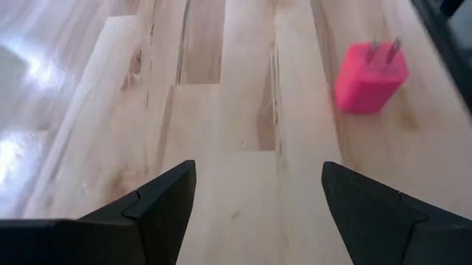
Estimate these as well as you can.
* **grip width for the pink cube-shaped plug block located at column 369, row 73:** 5 centimetres
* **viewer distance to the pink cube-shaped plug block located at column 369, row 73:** 15 centimetres
